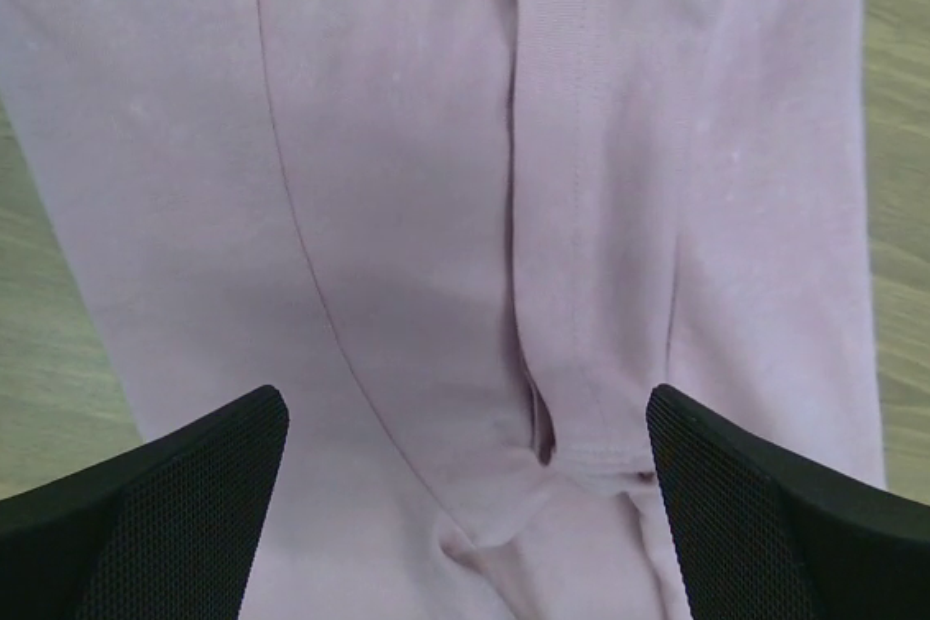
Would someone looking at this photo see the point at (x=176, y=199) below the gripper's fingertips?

no

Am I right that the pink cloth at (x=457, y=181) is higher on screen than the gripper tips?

yes

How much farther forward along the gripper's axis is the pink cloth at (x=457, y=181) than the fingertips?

2.8 in

